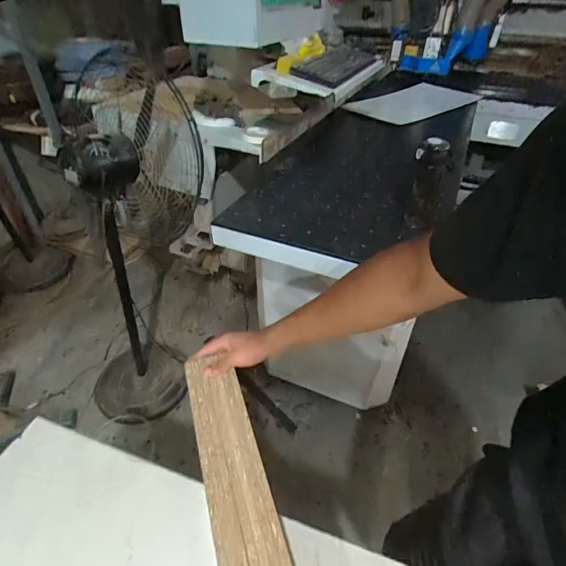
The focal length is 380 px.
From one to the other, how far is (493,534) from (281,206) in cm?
88.1

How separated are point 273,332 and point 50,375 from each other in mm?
1581

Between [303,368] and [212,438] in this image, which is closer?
[212,438]

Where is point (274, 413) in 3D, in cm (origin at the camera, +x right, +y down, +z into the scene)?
(-3.6, 54.5, 157.4)

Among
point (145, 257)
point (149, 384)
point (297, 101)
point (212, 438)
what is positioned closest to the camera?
point (212, 438)

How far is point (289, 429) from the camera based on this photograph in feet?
5.02

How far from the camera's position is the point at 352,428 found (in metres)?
1.56

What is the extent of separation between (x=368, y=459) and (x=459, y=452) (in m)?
0.35

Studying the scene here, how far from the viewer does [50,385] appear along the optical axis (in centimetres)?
174.2

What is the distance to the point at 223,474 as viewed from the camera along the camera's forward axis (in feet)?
1.78

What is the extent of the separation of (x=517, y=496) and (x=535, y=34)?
2.55 meters

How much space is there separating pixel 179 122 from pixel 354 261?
714mm

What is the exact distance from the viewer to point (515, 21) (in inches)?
76.23

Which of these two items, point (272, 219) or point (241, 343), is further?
point (272, 219)

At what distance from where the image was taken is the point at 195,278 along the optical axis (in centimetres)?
200.7

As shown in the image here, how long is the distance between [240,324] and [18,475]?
1457 mm

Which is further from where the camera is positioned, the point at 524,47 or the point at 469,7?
the point at 524,47

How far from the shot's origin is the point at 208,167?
1.30m

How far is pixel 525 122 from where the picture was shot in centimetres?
205.3

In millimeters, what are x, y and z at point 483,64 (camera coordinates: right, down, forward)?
(1084, -1181, 2042)

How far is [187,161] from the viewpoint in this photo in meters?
1.31

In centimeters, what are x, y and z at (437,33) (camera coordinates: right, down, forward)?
(74.8, -120.9, 183.0)

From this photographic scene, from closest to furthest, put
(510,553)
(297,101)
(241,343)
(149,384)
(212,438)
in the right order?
(510,553)
(212,438)
(241,343)
(297,101)
(149,384)
